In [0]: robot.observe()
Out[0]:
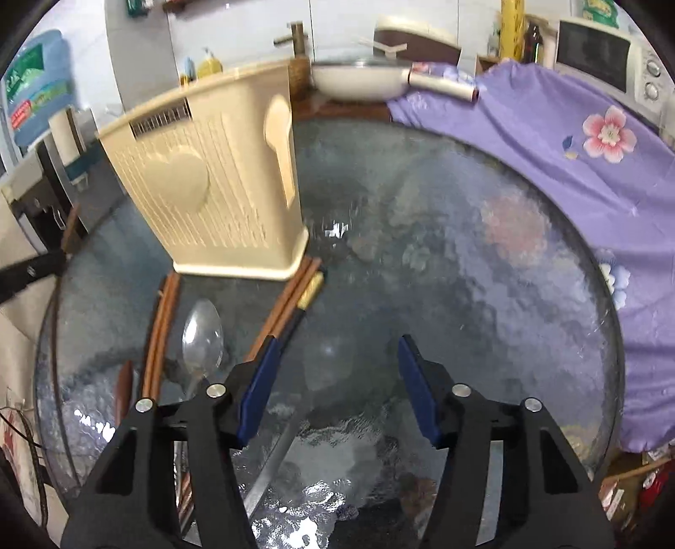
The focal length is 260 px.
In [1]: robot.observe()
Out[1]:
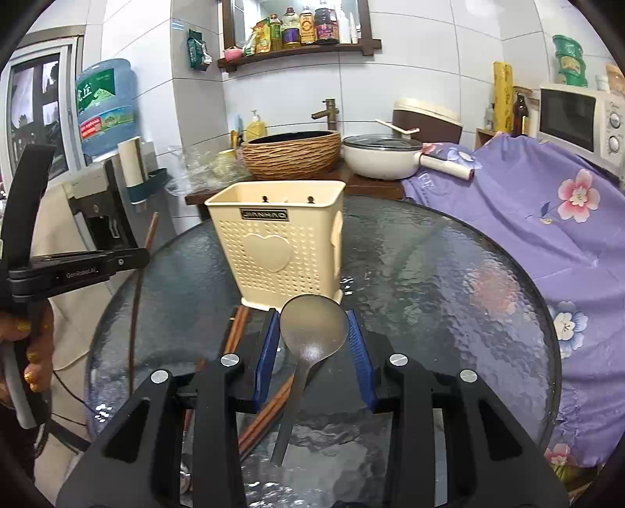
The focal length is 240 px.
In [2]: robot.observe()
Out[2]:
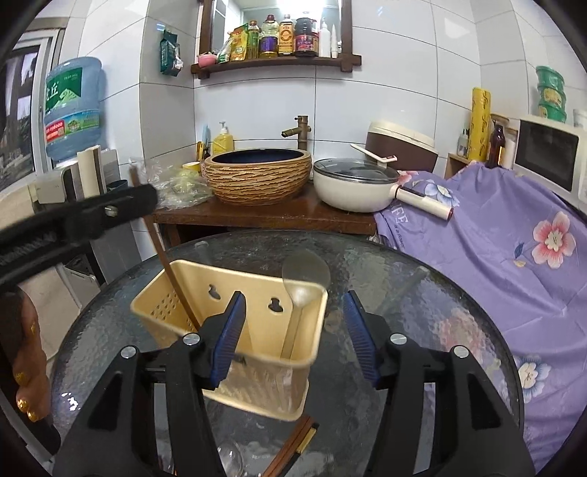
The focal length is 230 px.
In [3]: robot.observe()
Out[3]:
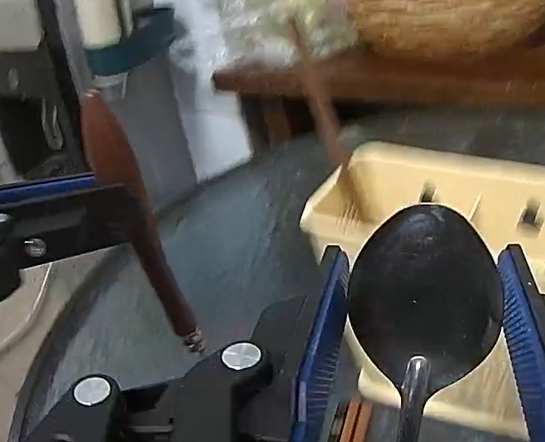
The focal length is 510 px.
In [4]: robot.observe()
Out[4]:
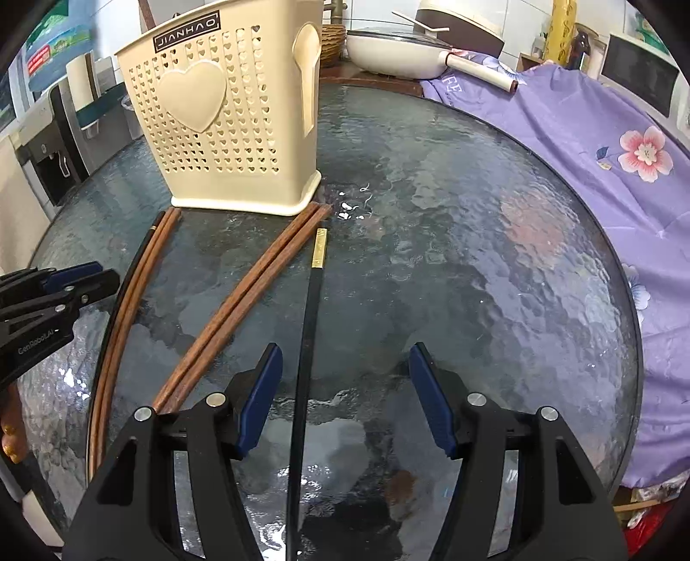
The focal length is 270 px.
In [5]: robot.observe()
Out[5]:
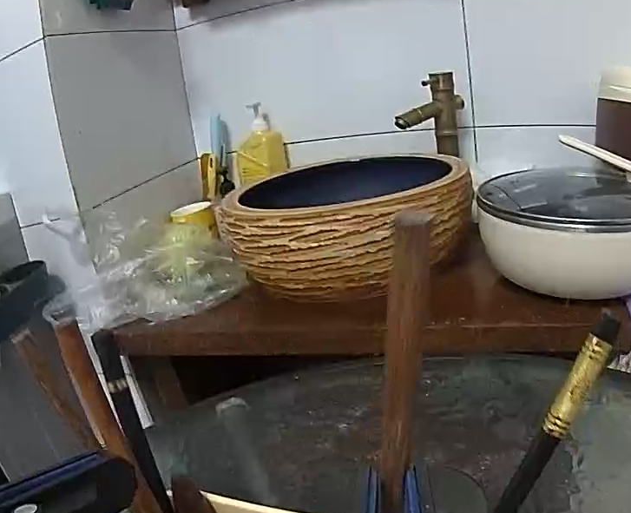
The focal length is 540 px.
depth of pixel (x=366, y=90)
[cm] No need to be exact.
101

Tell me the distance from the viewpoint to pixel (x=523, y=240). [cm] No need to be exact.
60

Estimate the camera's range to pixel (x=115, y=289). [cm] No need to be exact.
81

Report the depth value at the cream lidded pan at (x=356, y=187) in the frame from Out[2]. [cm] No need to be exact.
59

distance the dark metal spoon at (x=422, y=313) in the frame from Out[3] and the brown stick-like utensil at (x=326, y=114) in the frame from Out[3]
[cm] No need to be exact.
17

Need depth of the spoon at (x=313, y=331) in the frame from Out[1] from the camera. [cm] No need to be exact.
12

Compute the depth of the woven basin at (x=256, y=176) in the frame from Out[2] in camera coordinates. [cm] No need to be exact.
63

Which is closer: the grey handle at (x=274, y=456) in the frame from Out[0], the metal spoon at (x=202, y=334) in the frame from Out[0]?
grey handle

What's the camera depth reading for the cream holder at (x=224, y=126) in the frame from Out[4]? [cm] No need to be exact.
13

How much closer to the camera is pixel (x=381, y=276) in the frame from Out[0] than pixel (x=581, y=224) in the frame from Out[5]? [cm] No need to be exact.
35

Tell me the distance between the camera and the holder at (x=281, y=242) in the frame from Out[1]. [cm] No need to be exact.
24

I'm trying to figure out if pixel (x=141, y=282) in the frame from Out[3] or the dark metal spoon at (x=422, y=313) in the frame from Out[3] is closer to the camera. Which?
dark metal spoon at (x=422, y=313) in the frame from Out[3]

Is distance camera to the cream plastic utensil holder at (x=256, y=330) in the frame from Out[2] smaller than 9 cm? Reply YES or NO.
NO.

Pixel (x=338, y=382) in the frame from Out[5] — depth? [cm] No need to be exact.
56

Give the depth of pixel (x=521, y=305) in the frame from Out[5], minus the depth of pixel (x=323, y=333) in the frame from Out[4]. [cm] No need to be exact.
50

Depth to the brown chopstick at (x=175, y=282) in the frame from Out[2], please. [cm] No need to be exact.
18

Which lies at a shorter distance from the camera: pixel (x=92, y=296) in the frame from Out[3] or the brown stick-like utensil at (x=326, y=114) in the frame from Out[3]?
brown stick-like utensil at (x=326, y=114) in the frame from Out[3]

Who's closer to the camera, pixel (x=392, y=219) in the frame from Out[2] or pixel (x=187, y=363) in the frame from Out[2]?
pixel (x=187, y=363) in the frame from Out[2]

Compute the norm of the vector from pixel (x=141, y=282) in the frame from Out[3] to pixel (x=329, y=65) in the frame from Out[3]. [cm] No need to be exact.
51

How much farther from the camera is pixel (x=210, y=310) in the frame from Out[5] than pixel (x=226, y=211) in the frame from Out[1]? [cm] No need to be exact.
56

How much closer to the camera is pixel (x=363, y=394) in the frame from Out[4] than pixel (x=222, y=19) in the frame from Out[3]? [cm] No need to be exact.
76

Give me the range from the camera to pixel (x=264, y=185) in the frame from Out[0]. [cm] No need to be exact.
15

